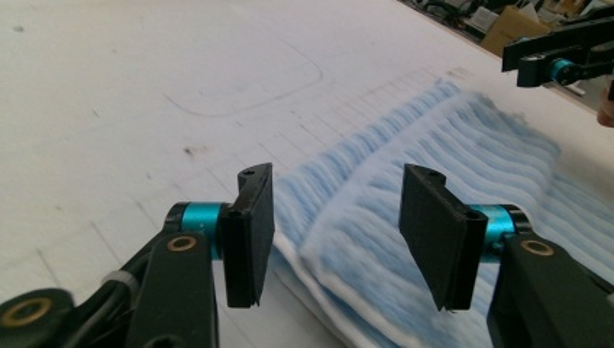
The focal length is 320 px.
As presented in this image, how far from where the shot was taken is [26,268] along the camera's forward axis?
0.118m

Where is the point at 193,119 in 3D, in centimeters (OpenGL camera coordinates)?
(-7.2, 3.5, -19.9)

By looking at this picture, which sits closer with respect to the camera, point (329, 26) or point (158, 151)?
point (158, 151)

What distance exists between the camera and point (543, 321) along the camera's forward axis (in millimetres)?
53

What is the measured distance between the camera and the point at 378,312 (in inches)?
4.73

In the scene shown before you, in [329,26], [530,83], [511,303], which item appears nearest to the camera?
[511,303]

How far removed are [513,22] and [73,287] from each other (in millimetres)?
3168

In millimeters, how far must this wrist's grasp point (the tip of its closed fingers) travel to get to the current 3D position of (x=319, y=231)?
50

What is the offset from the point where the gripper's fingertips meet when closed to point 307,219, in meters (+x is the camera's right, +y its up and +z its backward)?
(-0.009, -0.017, -0.053)

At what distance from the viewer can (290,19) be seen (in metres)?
0.355

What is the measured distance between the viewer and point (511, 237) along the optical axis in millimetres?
70

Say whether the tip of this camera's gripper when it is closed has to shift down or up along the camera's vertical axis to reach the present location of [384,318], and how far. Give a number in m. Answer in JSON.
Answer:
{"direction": "down", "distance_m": 0.047}

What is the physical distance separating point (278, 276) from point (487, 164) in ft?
0.636

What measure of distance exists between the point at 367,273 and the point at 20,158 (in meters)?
0.171

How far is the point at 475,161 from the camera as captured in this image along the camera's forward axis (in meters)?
0.243

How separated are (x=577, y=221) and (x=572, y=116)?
237 millimetres

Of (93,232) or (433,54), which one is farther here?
(433,54)

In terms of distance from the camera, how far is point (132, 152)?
16.8 cm

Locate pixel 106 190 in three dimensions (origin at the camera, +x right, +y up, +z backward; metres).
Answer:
(-0.096, -0.008, -0.149)

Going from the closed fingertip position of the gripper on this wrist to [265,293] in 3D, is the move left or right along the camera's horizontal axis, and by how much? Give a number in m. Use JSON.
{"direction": "left", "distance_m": 0.028}

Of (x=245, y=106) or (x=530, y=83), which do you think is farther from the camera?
(x=530, y=83)

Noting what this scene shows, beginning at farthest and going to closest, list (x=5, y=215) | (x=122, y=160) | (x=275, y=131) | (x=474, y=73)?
(x=474, y=73) > (x=275, y=131) > (x=122, y=160) > (x=5, y=215)

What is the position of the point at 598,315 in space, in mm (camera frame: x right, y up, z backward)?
(48, -23, -51)

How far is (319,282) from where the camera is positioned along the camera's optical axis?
13.0cm

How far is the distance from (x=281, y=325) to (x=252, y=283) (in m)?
0.064

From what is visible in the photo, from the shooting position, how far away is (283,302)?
137mm

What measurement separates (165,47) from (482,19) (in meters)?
3.401
